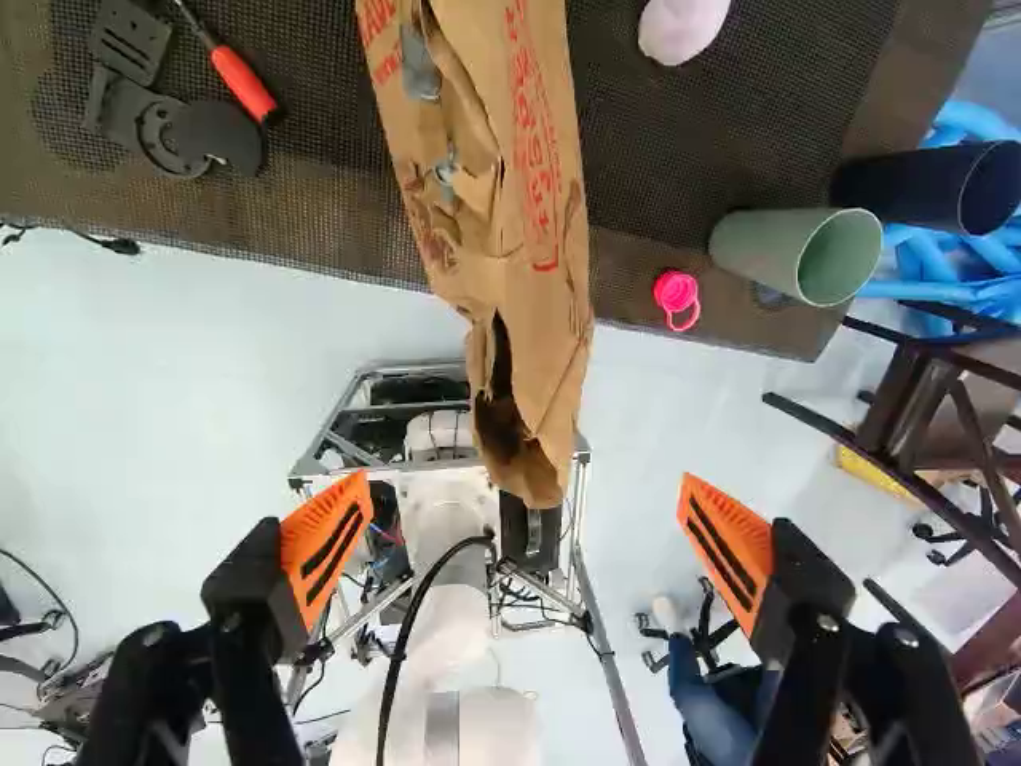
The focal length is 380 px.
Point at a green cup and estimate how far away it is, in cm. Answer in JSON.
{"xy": [792, 256], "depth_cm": 35.9}
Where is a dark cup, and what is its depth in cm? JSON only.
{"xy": [934, 198], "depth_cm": 37.2}
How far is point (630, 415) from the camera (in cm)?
140.7
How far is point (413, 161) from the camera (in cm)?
34.8
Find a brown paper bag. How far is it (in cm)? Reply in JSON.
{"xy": [473, 86], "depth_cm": 14.4}
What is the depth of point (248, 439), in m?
1.219
